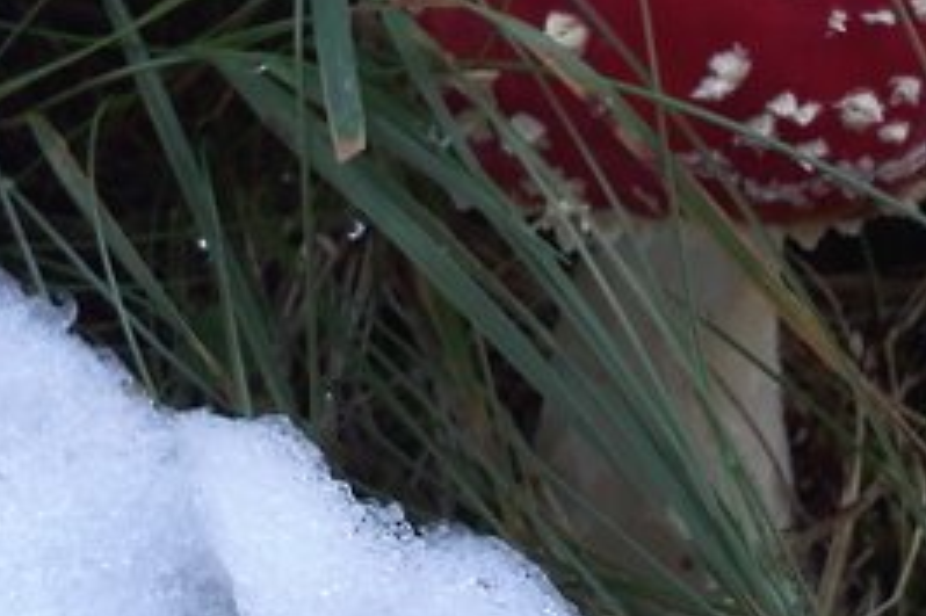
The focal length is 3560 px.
Prompt: Quick one: is the mushroom stem under 70 mm wide? (yes/no)
Response: yes

Prompt: depth from camera for the fly agaric mushroom located at (711, 22)
In mm, please.
Response: approx. 419 mm

Prompt: Depth to the mushroom stem, please. In mm, please.
Response: approx. 436 mm

